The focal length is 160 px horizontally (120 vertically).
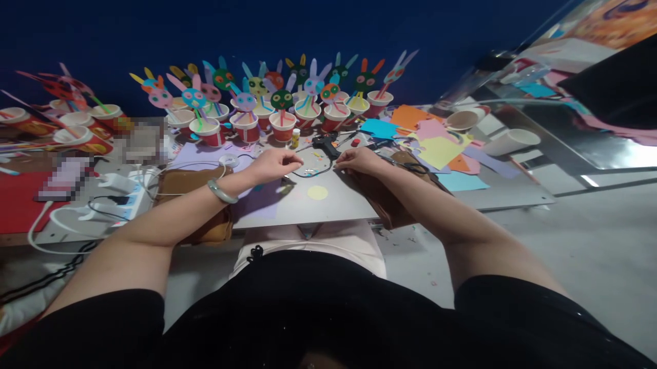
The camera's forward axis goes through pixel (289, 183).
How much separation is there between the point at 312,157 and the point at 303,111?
7.01 inches

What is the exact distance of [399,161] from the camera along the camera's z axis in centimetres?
40.0

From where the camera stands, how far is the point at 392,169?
319mm

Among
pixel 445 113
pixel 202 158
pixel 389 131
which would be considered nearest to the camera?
pixel 202 158

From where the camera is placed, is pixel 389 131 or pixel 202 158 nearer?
pixel 202 158

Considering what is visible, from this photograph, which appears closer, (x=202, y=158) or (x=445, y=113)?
(x=202, y=158)

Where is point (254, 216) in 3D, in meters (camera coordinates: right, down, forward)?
(-0.080, 0.099, 0.373)

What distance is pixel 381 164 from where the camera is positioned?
1.084 ft

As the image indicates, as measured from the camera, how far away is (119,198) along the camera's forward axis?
0.356m

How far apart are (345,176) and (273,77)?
1.300 ft

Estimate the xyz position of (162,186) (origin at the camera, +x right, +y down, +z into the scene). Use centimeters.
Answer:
(-28.8, 0.8, 37.2)

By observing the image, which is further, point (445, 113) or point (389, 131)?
point (445, 113)

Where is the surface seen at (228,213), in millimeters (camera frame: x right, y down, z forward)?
(-131, 85, 353)

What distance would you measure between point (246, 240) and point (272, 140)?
41.8 centimetres

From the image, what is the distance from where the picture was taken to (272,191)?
40.1 cm

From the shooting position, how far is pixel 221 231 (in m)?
0.329

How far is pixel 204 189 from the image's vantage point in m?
0.262

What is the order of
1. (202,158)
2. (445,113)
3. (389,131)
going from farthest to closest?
1. (445,113)
2. (389,131)
3. (202,158)

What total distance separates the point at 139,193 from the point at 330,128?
534mm

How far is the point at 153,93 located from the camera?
346mm

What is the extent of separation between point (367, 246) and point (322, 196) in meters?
0.258

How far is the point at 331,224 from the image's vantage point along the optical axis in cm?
59.0

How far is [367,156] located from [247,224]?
0.327 m
